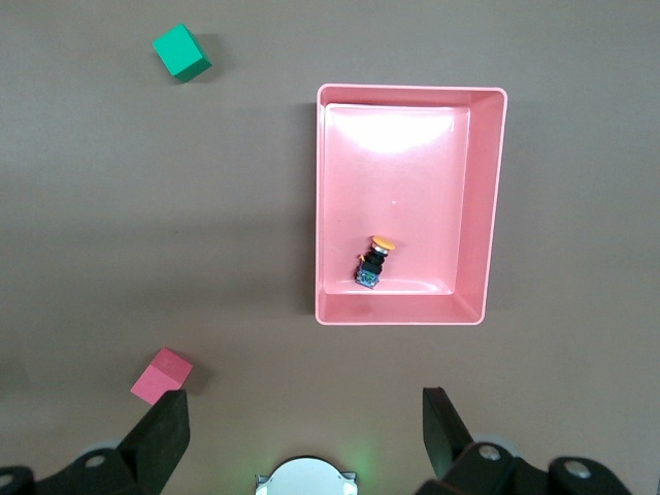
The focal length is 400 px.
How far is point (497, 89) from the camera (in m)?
0.496
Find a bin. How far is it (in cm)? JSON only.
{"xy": [414, 96], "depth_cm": 54.1}
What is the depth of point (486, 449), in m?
0.105
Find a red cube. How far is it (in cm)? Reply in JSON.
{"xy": [162, 376], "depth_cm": 62.4}
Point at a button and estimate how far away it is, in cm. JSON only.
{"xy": [373, 261], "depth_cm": 62.0}
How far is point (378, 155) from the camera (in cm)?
60.8
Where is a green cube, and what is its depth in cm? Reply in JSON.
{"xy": [182, 52], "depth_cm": 52.1}
